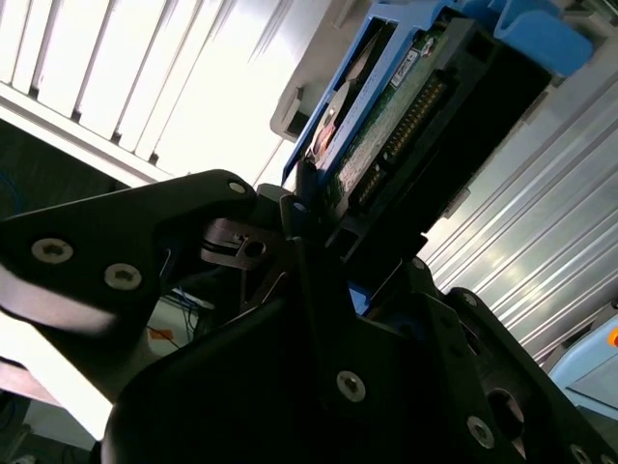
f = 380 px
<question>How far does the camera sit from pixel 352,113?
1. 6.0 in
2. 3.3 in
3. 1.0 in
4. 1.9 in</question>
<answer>1</answer>
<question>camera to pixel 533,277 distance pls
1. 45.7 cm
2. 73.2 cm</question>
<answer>1</answer>
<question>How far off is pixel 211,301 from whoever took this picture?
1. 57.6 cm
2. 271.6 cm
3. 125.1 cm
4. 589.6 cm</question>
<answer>3</answer>
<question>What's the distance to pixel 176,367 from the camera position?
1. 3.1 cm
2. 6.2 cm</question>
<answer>2</answer>
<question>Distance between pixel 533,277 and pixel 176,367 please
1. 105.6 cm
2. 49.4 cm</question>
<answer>2</answer>
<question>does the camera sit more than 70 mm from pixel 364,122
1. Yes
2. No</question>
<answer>1</answer>
